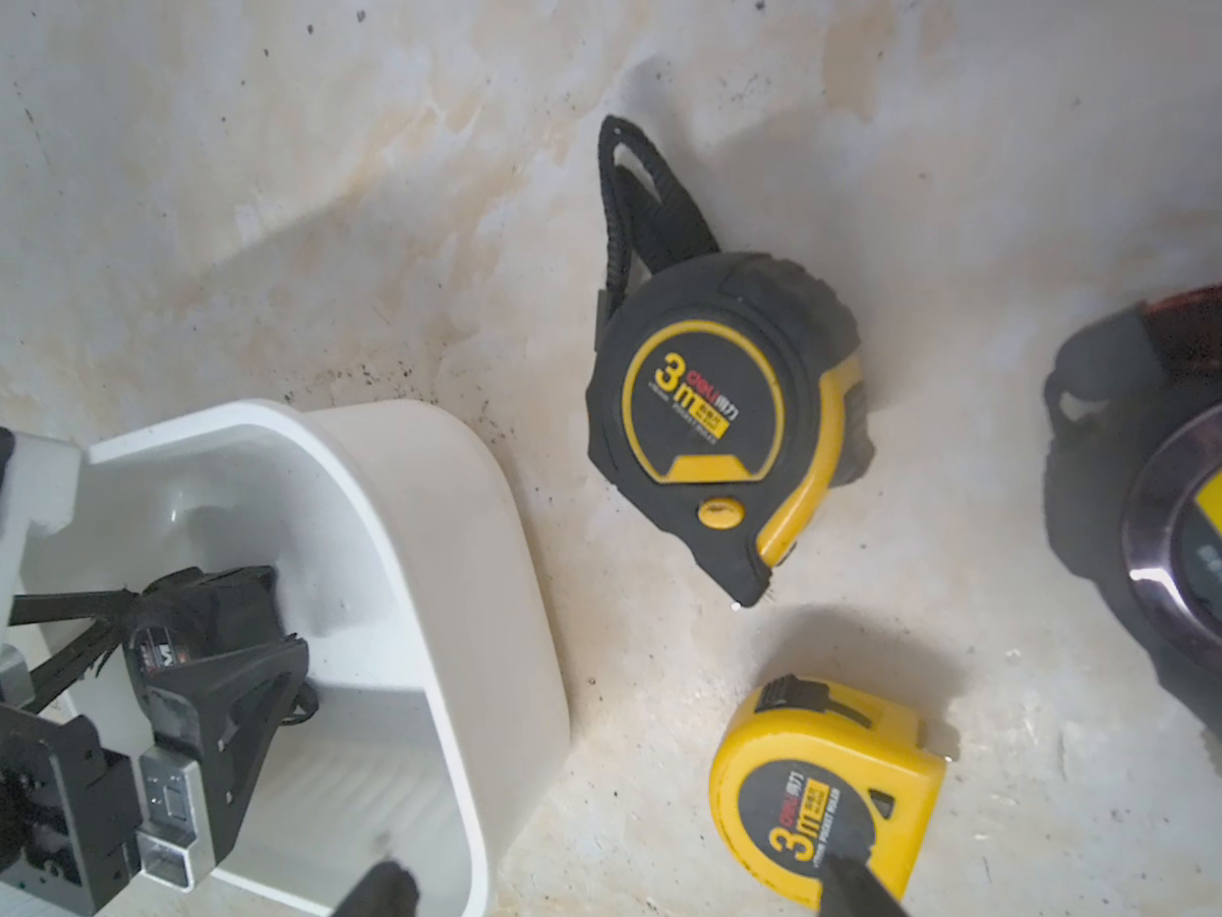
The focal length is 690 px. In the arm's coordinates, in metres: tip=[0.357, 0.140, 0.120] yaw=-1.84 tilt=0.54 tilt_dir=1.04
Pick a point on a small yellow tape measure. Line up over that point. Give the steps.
Small yellow tape measure: at (827, 779)
Where the gripper would land: (829, 567)
Error right in the image ≈ 0.010 m
Error up in the image ≈ -0.043 m
Image right, in the arm's axes = (cos(yaw), sin(yaw)) = (cos(-1.84), sin(-1.84)) = (-0.266, -0.964)
Image up, in the arm's axes = (-sin(yaw), cos(yaw)) = (0.964, -0.266)
Move = error right × image right + error up × image up = 0.010 × (-0.266, -0.964) + (-0.043) × (0.964, -0.266) = (-0.044, 0.002) m
Target = tip + move = (0.357, 0.140) + (-0.044, 0.002) = (0.313, 0.142) m
Length of the move = √((-0.044)² + 0.002²) = 0.044 m
Already lined up (within 0.02 m)? 0.044 ≥ 0.02, so no
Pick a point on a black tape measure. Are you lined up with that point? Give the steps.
Black tape measure: at (725, 392)
Where the gripper would land: (829, 567)
Error right in the image ≈ -0.018 m
Error up in the image ≈ 0.048 m
Image right, in the arm's axes = (cos(yaw), sin(yaw)) = (cos(-1.84), sin(-1.84)) = (-0.266, -0.964)
Image up, in the arm's axes = (-sin(yaw), cos(yaw)) = (0.964, -0.266)
Move = error right × image right + error up × image up = -0.018 × (-0.266, -0.964) + 0.048 × (0.964, -0.266) = (0.051, 0.005) m
Target = tip + move = (0.357, 0.140) + (0.051, 0.005) = (0.408, 0.145) m
Length of the move = √(0.051² + 0.005²) = 0.051 m
Lined up (within 0.02 m)? 0.051 ≥ 0.02, so no
